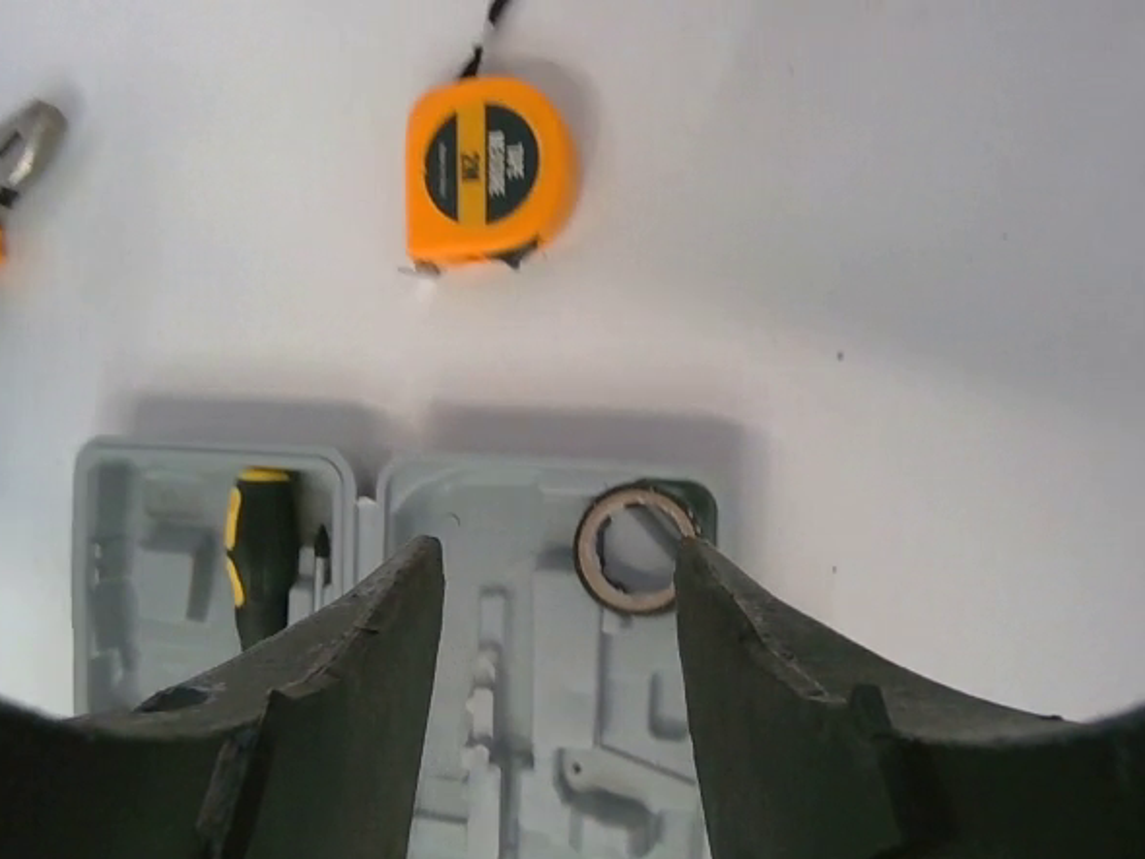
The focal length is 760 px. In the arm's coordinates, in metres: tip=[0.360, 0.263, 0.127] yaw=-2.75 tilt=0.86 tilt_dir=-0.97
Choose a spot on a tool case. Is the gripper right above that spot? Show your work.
Tool case: at (557, 819)
Where the gripper would land: (632, 499)
Gap right in the picture ≈ -0.026 m
Gap up in the picture ≈ -0.113 m
Picture right, in the arm's axes = (cos(yaw), sin(yaw)) = (cos(-2.75), sin(-2.75)) = (-0.924, -0.382)
Picture up, in the arm's axes = (-sin(yaw), cos(yaw)) = (0.382, -0.924)
Move = gap right × picture right + gap up × picture up = -0.026 × (-0.924, -0.382) + (-0.113) × (0.382, -0.924) = (-0.019, 0.114) m
Goal = tip + move = (0.360, 0.263) + (-0.019, 0.114) = (0.341, 0.377) m
Length of the move = √((-0.019)² + 0.114²) = 0.116 m
Lined up (within 0.02 m)? 0.116 ≥ 0.02, so no
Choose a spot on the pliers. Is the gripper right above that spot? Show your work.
Pliers: at (2, 165)
Where the gripper would land: (632, 499)
Gap right in the picture ≈ -0.254 m
Gap up in the picture ≈ 0.128 m
Picture right, in the arm's axes = (cos(yaw), sin(yaw)) = (cos(-2.75), sin(-2.75)) = (-0.924, -0.382)
Picture up, in the arm's axes = (-sin(yaw), cos(yaw)) = (0.382, -0.924)
Move = gap right × picture right + gap up × picture up = -0.254 × (-0.924, -0.382) + 0.128 × (0.382, -0.924) = (0.284, -0.021) m
Goal = tip + move = (0.360, 0.263) + (0.284, -0.021) = (0.644, 0.242) m
Length of the move = √(0.284² + (-0.021)²) = 0.285 m
Lined up (within 0.02 m)? 0.285 ≥ 0.02, so no
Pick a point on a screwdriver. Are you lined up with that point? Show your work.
Screwdriver: at (261, 524)
Where the gripper would land: (632, 499)
Gap right in the picture ≈ -0.135 m
Gap up in the picture ≈ -0.012 m
Picture right, in the arm's axes = (cos(yaw), sin(yaw)) = (cos(-2.75), sin(-2.75)) = (-0.924, -0.382)
Picture up, in the arm's axes = (-sin(yaw), cos(yaw)) = (0.382, -0.924)
Move = gap right × picture right + gap up × picture up = -0.135 × (-0.924, -0.382) + (-0.012) × (0.382, -0.924) = (0.120, 0.063) m
Goal = tip + move = (0.360, 0.263) + (0.120, 0.063) = (0.480, 0.326) m
Length of the move = √(0.120² + 0.063²) = 0.136 m
Lined up (within 0.02 m)? 0.136 ≥ 0.02, so no
